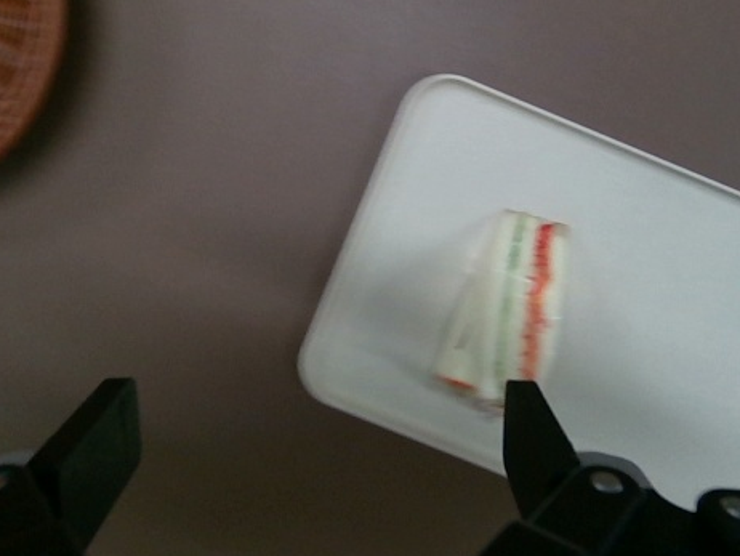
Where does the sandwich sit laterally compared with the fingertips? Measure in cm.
right by 11.2 cm
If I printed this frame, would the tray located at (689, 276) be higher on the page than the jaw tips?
yes
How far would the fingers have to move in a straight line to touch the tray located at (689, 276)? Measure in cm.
approximately 38.0 cm
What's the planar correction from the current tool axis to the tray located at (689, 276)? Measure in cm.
right by 24.6 cm / down by 6.1 cm
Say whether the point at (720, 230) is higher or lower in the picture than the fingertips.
higher
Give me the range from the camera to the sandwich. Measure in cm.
approximately 46.2 cm
